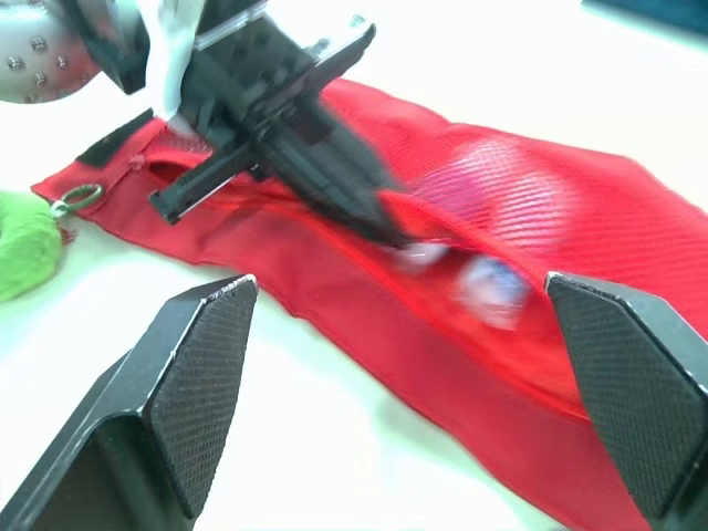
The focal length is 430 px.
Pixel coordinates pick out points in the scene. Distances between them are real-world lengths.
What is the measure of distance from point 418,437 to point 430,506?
23mm

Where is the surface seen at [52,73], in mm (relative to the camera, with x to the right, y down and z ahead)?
(-129, -82, 182)

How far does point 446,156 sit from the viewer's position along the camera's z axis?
0.214m

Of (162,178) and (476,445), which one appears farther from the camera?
(162,178)

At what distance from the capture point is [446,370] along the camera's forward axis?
0.170 metres

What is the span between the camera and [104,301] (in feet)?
0.668

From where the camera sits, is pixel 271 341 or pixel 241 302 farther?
pixel 271 341

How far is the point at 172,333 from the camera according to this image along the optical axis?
0.224 feet

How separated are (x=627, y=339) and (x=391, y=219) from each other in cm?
11.5

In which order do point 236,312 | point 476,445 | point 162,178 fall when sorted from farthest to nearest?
point 162,178 → point 476,445 → point 236,312

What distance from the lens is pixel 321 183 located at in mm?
177

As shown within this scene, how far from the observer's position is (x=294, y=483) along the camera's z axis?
0.151 meters

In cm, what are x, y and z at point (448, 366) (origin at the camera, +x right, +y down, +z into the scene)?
(3.7, 4.0, 17.1)

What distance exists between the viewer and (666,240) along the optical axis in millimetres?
176

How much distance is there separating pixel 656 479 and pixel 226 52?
17.6 cm

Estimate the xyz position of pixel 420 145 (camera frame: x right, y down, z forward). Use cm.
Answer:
(3.4, -6.4, 22.8)

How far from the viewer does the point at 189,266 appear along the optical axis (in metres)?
0.216

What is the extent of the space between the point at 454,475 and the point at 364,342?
0.060 meters

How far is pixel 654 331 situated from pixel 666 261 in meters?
0.132

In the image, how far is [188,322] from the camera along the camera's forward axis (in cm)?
7.1

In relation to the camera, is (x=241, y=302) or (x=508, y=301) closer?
(x=241, y=302)

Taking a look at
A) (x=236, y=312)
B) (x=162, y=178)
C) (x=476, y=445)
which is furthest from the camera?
(x=162, y=178)

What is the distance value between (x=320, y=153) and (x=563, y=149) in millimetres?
117
